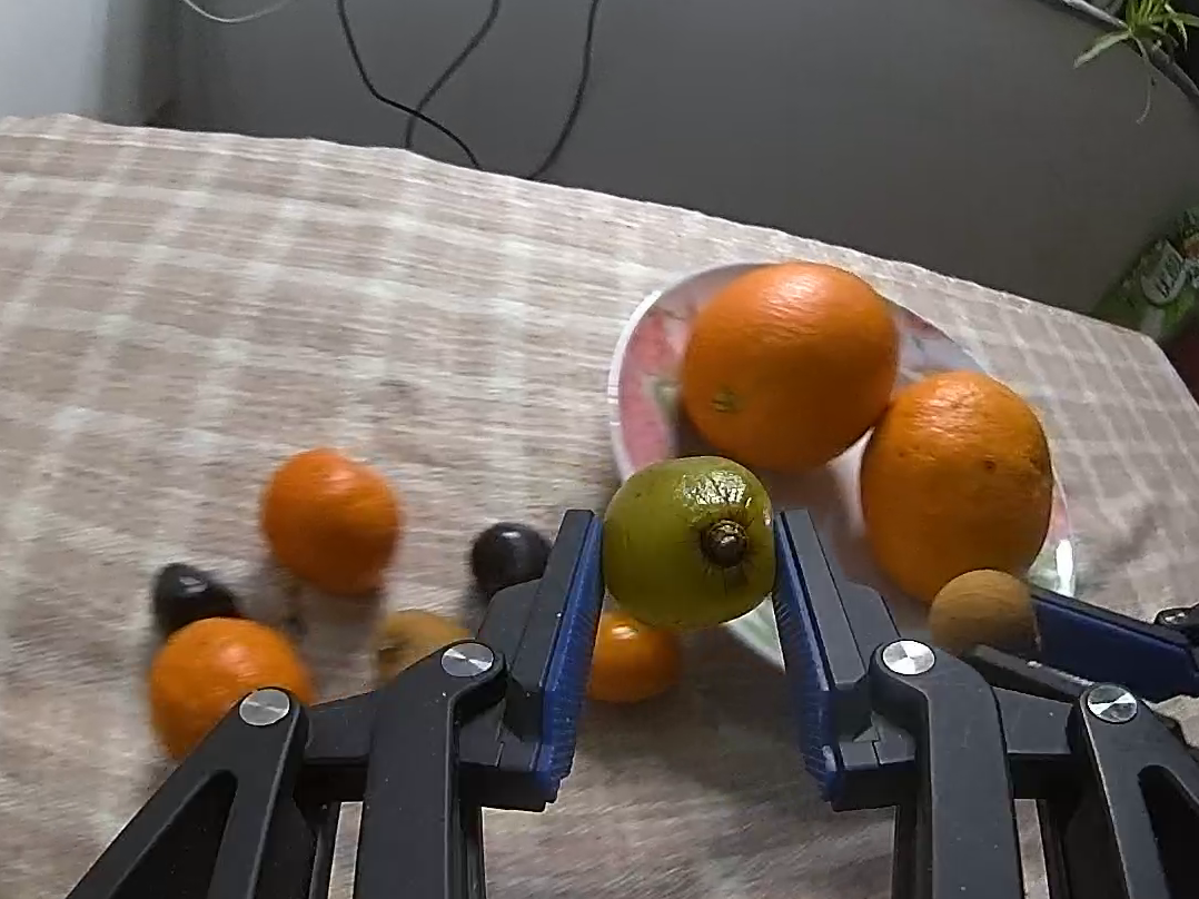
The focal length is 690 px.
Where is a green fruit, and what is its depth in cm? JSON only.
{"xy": [690, 539], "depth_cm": 10.8}
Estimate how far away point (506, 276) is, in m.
0.261
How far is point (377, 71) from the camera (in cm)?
48.1
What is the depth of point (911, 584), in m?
0.191
